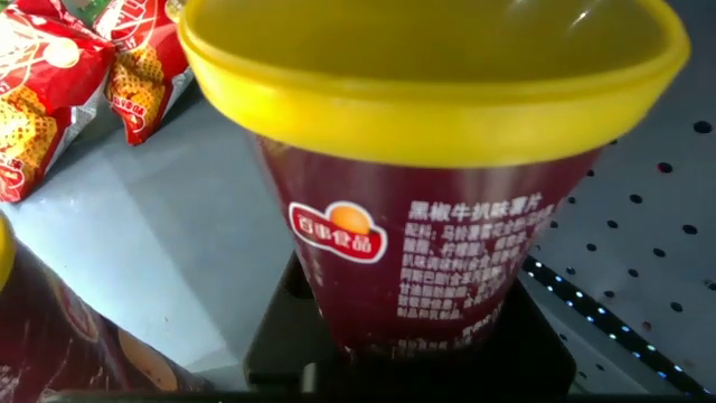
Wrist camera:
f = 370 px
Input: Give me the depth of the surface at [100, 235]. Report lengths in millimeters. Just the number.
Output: 338
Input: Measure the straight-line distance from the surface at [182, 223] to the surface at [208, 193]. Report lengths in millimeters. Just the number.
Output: 40
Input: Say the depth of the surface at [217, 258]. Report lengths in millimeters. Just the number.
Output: 321
